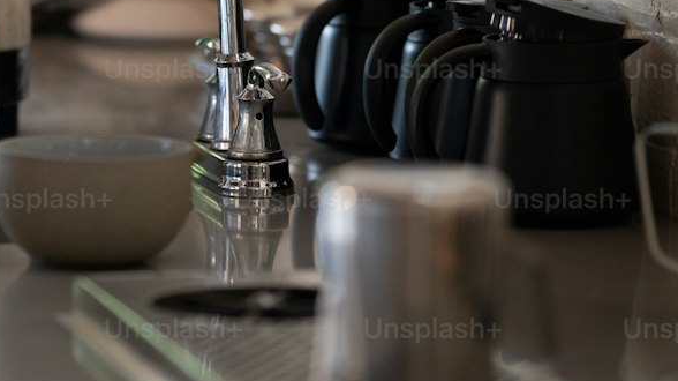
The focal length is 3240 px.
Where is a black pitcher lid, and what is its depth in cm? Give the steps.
Pixel: (550, 20)
Opposite edges: (491, 12), (625, 30)
Apparent span = sqrt((625 - 491)^2 + (30 - 12)^2) = 135 px
True span: about 10.7 cm
Distance from the camera = focal length * true span / apparent span = 3240 * 10.7 / 135 = 256.8 cm
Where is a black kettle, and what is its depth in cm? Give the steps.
Pixel: (534, 109)
Opposite edges: (458, 30), (635, 207)
Apparent span = sqrt((635 - 458)^2 + (207 - 30)^2) = 250 px
True span: about 19.8 cm
Distance from the camera = focal length * true span / apparent span = 3240 * 19.8 / 250 = 256.6 cm
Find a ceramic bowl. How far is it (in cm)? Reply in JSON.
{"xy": [92, 196], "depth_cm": 243.3}
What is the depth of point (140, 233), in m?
2.443
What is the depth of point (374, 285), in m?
2.045
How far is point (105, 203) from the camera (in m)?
2.433
